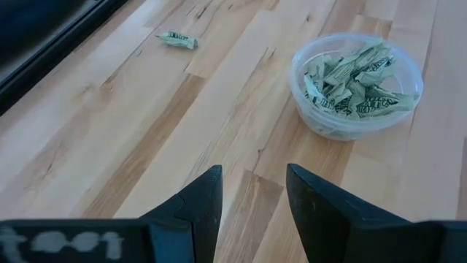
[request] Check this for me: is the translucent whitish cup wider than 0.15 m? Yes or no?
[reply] No
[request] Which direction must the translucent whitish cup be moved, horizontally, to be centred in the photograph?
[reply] Left
